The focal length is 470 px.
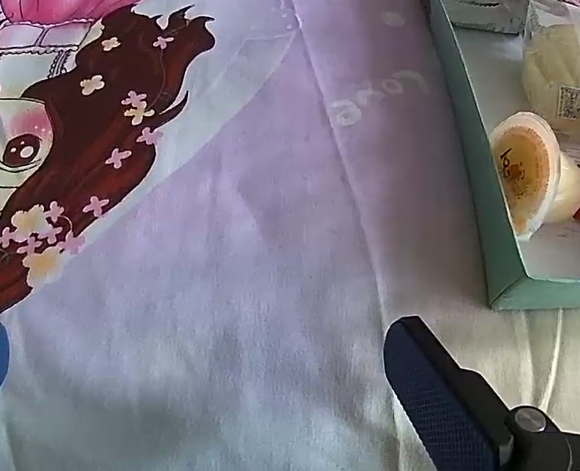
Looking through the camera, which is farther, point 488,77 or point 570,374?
point 488,77

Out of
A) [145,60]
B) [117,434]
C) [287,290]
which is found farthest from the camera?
[145,60]

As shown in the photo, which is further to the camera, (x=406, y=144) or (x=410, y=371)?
(x=406, y=144)

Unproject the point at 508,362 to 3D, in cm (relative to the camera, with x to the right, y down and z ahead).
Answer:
(8.3, 4.7, 15.8)

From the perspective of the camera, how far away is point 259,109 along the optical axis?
0.204 metres

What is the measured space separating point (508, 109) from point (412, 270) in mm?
104

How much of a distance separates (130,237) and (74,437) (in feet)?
0.254

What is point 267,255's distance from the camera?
0.172 metres

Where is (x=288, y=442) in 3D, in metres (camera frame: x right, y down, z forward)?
(0.002, 0.067, 0.142)

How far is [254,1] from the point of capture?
0.788ft

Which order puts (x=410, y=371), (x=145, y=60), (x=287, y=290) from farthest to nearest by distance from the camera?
(x=145, y=60)
(x=287, y=290)
(x=410, y=371)

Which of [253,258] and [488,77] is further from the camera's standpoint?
[488,77]

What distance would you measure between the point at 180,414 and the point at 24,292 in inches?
2.96

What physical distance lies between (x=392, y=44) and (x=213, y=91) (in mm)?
99

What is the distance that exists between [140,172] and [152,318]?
6.3cm

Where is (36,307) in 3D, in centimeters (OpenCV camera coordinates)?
(-9.2, 2.9, 15.5)

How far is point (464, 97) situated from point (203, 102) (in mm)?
117

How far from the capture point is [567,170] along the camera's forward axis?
15.8 centimetres

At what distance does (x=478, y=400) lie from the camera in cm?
8.4

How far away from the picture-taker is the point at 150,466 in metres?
0.135

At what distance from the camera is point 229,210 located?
0.180m

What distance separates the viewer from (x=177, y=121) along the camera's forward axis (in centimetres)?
19.8

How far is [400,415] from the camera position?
148 mm
